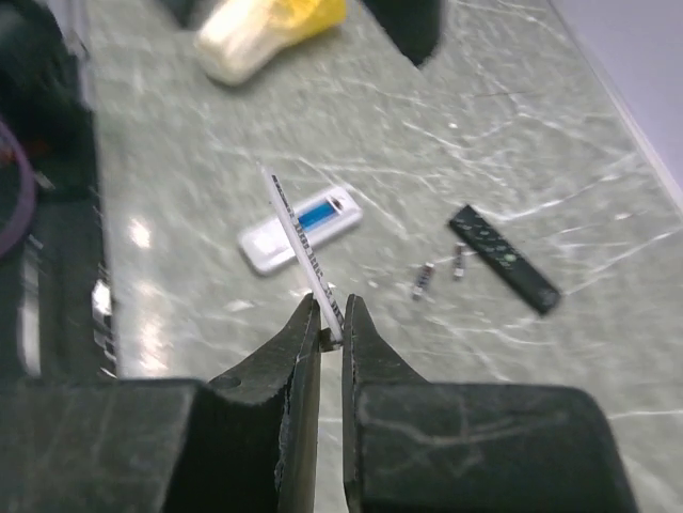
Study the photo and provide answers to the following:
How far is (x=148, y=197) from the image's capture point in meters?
0.449

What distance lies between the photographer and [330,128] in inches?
20.69

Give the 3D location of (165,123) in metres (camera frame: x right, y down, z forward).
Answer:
(-0.215, -0.153, 0.489)

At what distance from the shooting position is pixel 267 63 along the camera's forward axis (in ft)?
1.809

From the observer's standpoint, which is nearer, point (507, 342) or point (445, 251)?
point (507, 342)

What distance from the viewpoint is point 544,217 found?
0.527 m

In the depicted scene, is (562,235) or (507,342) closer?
(507,342)

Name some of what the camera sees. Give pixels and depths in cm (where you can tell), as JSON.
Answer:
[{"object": "barcode label", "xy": [303, 241]}, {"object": "black remote", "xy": [504, 260], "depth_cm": 47.5}]

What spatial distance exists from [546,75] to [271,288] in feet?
1.744

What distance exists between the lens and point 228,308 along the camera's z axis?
41.6 centimetres

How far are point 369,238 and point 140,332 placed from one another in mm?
251

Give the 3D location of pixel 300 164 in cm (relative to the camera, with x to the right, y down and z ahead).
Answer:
(-5.8, -10.7, 49.7)

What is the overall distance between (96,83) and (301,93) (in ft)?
0.800

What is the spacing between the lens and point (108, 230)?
1.401 ft

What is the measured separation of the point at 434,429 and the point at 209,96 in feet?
1.823

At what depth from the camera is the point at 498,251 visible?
478mm

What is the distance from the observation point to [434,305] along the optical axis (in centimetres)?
45.4

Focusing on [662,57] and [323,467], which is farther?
[662,57]
